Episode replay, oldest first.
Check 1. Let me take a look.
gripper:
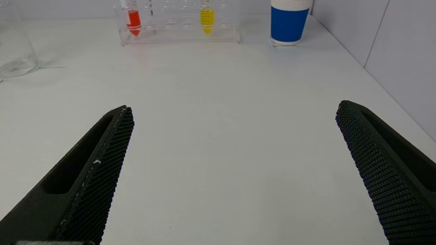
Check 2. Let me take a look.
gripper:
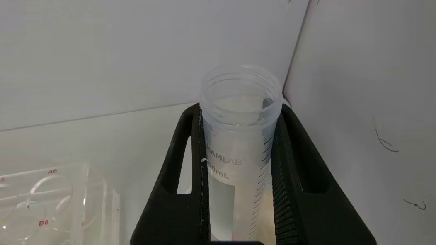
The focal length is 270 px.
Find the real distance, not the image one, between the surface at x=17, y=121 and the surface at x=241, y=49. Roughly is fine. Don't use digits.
Twenty-five centimetres

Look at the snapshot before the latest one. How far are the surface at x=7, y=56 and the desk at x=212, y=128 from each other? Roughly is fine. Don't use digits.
Thirty-five centimetres

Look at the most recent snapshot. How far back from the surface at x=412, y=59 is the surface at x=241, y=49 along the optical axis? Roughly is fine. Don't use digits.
Thirteen centimetres

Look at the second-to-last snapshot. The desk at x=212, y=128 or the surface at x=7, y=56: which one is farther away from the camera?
The surface at x=7, y=56

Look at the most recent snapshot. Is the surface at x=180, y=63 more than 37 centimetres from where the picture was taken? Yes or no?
No

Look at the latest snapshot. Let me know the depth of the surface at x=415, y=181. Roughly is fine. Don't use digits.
Fifteen centimetres

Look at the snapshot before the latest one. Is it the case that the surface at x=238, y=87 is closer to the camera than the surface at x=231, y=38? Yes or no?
Yes

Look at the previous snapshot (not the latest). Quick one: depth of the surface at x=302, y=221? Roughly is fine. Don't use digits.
Twenty-three centimetres

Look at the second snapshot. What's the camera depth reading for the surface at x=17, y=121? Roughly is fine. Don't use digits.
Twenty-nine centimetres

